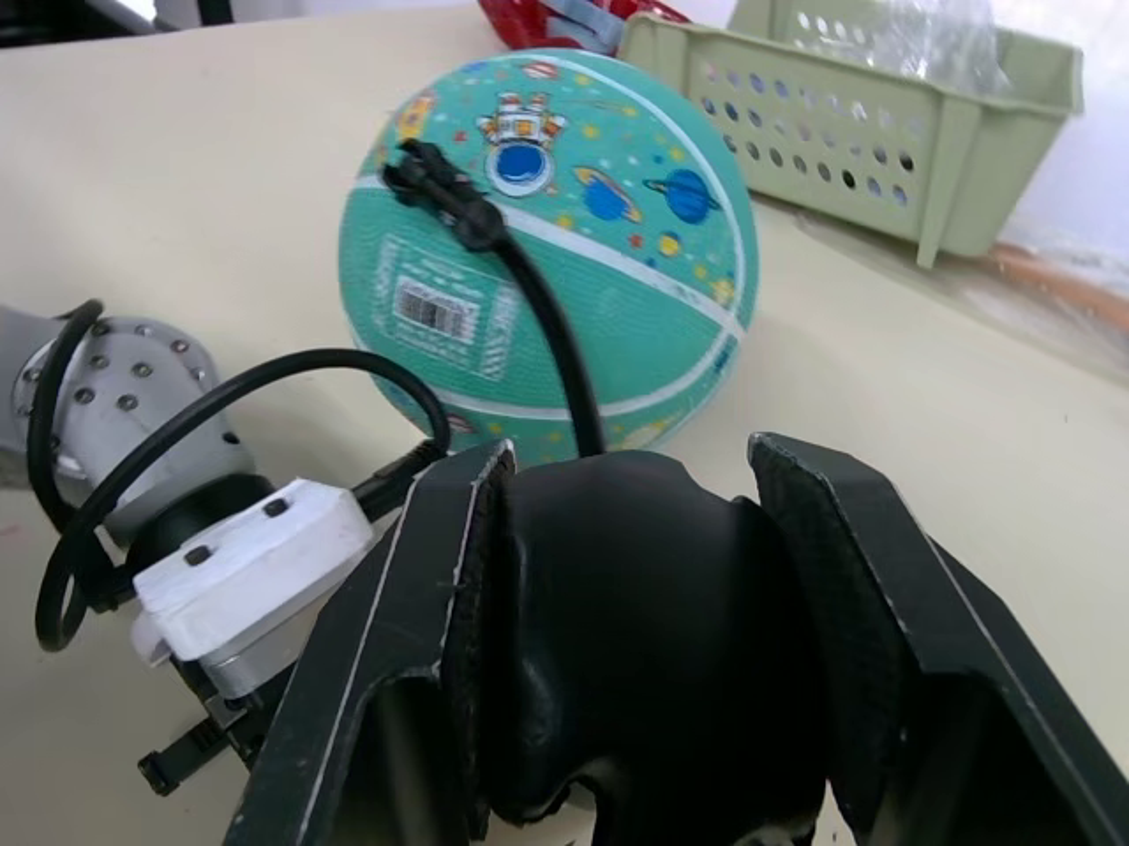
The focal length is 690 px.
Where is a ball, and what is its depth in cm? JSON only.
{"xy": [609, 177], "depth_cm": 22.2}
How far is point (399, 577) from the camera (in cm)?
6.3
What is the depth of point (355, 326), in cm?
25.4
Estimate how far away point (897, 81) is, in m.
0.436
